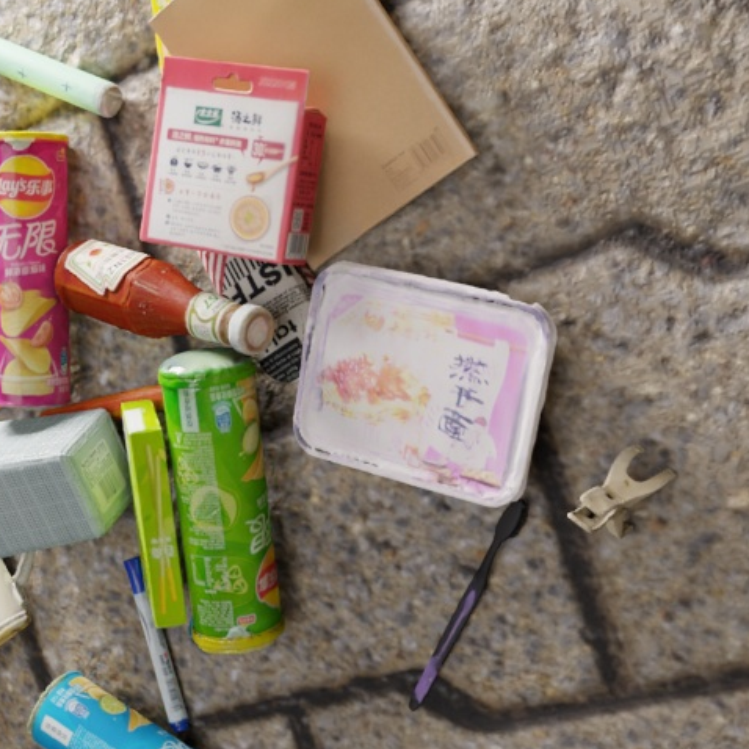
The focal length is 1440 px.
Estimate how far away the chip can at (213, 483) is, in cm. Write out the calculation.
Opposite edges: (205, 349), (238, 654)
Real size parallel to the image plane ~ 22.5 cm
Size in the image = sqrt((238 - 205)**2 + (654 - 349)**2) = 307 px
Depth = focal length * real size / size in the image = 1440 * 22.5 / 307 = 105.5 cm
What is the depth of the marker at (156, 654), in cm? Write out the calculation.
Opposite edges: (132, 556), (183, 733)
Real size parallel to the image plane ~ 14.9 cm
Size in the image = sqrt((183 - 132)**2 + (733 - 556)**2) = 184 px
Depth = focal length * real size / size in the image = 1440 * 14.9 / 184 = 116.6 cm
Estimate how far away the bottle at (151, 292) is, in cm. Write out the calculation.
Opposite edges: (57, 263), (272, 342)
Real size parallel to the image plane ~ 16.7 cm
Size in the image = sqrt((272 - 57)**2 + (342 - 263)**2) = 229 px
Depth = focal length * real size / size in the image = 1440 * 16.7 / 229 = 105.0 cm
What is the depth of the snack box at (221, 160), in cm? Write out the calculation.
Opposite edges: (252, 65), (227, 255)
Real size parallel to the image plane ~ 13.1 cm
Size in the image = sqrt((252 - 227)**2 + (255 - 65)**2) = 192 px
Depth = focal length * real size / size in the image = 1440 * 13.1 / 192 = 98.2 cm
